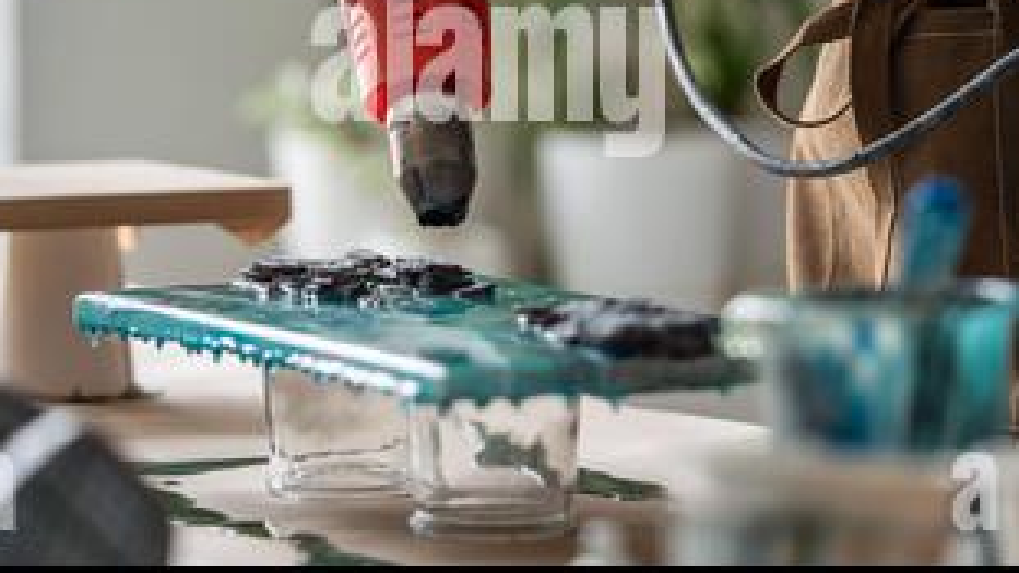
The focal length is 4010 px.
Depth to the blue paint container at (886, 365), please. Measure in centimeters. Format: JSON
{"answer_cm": 121.8}
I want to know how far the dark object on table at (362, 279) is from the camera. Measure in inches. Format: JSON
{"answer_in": 63.8}
